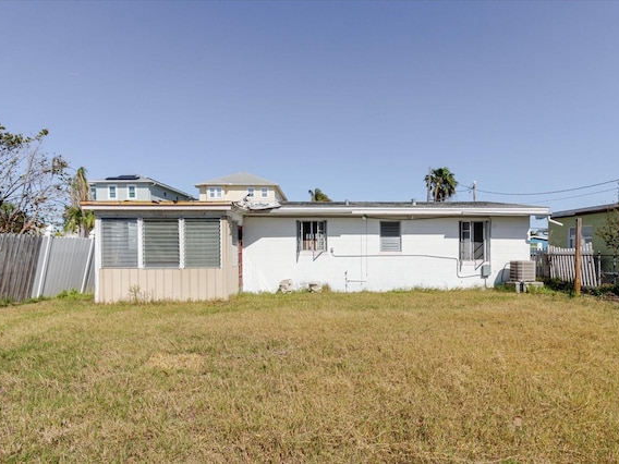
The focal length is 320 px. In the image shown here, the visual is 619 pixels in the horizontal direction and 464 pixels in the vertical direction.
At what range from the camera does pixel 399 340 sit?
4.81 m

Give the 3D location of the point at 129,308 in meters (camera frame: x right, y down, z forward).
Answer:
(-4.22, 1.81, 7.58)

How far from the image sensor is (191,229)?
826 cm

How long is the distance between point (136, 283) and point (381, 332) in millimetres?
6350

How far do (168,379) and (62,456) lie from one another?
49.5 inches

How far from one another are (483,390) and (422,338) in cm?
172

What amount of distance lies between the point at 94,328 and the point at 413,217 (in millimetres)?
8913

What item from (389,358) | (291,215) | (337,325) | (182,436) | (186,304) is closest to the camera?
(182,436)

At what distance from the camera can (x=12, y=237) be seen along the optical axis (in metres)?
7.90

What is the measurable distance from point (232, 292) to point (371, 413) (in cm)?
688

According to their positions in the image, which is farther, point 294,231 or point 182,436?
point 294,231

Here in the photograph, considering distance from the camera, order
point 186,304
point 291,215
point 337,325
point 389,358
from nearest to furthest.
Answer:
point 389,358 → point 337,325 → point 186,304 → point 291,215

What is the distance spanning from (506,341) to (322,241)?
634 cm

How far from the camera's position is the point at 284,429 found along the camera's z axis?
260cm

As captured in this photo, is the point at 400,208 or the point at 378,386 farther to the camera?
the point at 400,208

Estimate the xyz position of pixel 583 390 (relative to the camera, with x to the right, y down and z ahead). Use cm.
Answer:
(276, 160, 314)

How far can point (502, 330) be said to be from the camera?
5.31 meters

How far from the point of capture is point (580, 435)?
2.45 metres

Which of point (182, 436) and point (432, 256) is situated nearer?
point (182, 436)

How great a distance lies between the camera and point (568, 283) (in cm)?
993

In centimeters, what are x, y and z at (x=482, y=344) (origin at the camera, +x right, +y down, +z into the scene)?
(250, 164, 455)

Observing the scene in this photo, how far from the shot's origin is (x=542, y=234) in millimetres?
25903

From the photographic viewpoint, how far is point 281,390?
3274 mm
